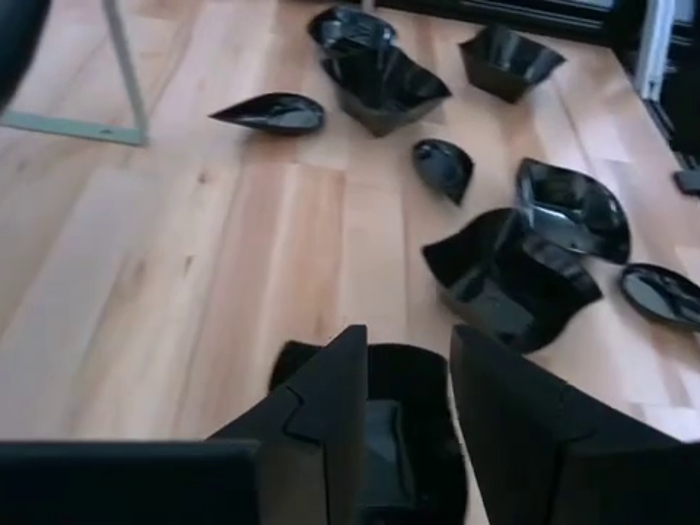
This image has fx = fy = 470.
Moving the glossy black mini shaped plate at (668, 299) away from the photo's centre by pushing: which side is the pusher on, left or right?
left
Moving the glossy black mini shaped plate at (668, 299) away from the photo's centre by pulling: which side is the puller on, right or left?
right
